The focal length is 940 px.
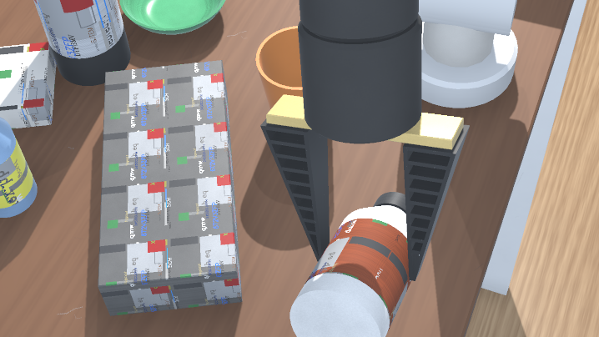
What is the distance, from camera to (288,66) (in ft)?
2.889

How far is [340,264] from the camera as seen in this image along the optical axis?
514 millimetres

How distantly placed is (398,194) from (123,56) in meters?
0.448

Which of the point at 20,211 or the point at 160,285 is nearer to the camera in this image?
the point at 160,285

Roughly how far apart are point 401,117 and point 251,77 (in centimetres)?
48.5

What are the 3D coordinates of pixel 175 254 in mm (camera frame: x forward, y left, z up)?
(760, 101, -69)

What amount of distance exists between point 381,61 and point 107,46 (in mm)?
521

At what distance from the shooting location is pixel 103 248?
76.6cm

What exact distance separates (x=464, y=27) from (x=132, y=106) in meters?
0.310

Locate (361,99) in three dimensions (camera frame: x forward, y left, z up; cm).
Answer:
(45.9, -3.0, 3.4)

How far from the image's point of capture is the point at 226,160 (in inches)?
32.10

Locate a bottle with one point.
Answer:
(356, 285)

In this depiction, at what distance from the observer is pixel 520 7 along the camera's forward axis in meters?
0.985

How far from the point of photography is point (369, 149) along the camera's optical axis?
2.887 ft

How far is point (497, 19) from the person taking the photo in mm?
816

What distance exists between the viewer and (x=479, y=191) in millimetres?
846

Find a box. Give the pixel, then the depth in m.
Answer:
(17, 83), 0.910 m
